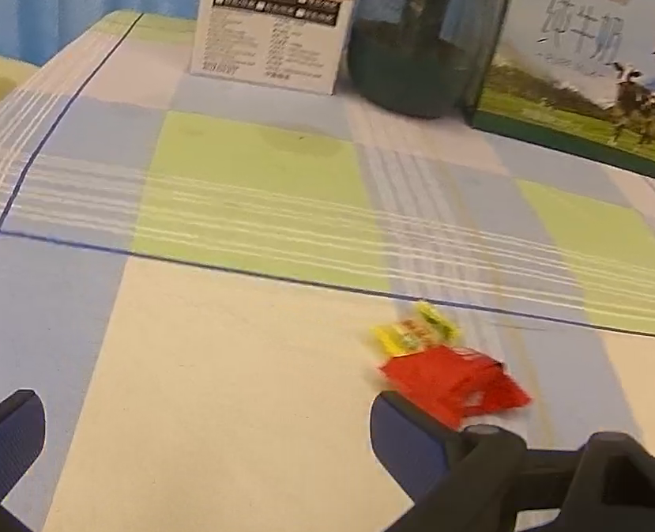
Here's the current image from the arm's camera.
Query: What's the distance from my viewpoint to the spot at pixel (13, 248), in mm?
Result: around 281 mm
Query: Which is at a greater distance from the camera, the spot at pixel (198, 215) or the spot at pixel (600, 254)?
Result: the spot at pixel (600, 254)
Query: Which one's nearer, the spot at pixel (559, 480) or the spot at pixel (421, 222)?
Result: the spot at pixel (559, 480)
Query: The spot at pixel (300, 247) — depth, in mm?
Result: around 345 mm
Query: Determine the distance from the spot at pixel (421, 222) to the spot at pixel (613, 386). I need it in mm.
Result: around 167 mm
